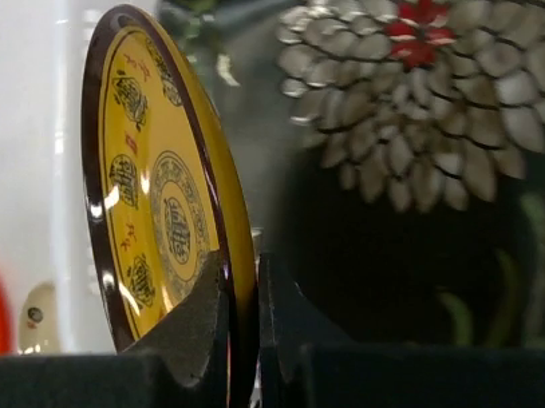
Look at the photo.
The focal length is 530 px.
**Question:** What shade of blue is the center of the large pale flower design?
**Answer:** It's red, not blue.

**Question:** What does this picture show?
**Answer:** A yellow patterned plate with a dark brown rim is tilted on edge at a dark gripper, with a dark surface bearing a pale flower design with a red center behind it.

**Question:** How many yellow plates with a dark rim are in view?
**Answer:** Just one.

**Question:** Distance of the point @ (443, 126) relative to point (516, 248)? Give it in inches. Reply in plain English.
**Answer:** A straight line from point (516, 248) to the point @ (443, 126) would be 2.0 inches long.

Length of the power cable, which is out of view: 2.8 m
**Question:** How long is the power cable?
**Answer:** The power cable is 2.8 m long.

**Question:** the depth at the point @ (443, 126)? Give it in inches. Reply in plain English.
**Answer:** The estimated depth of the point @ (443, 126) from the camera is 7.9 inches.

